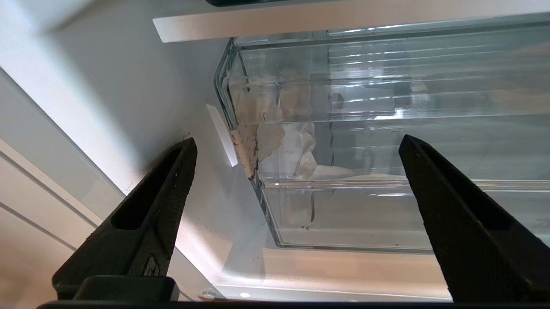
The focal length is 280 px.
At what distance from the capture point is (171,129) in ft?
0.830

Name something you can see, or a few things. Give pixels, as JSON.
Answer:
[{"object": "torn whitish scrap", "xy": [275, 137]}]

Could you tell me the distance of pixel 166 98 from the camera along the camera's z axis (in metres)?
0.229
